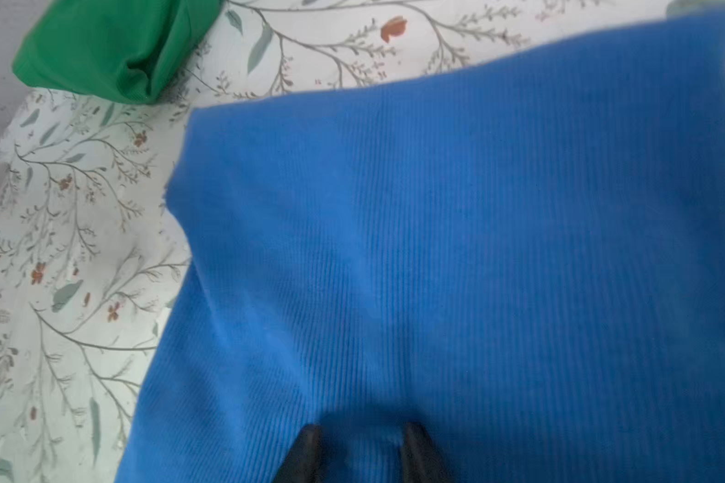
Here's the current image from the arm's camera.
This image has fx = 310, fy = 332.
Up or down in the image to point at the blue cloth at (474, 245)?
up
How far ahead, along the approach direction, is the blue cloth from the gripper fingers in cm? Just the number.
2.7
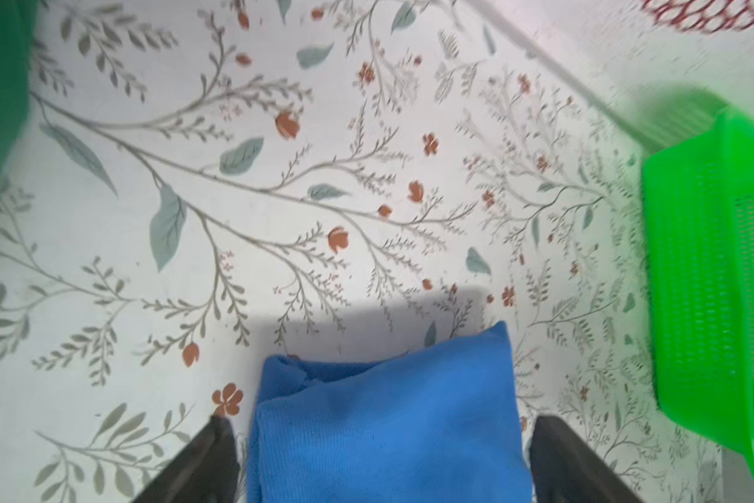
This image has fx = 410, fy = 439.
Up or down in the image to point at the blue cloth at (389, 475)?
down
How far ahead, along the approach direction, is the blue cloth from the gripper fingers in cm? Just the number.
7.9
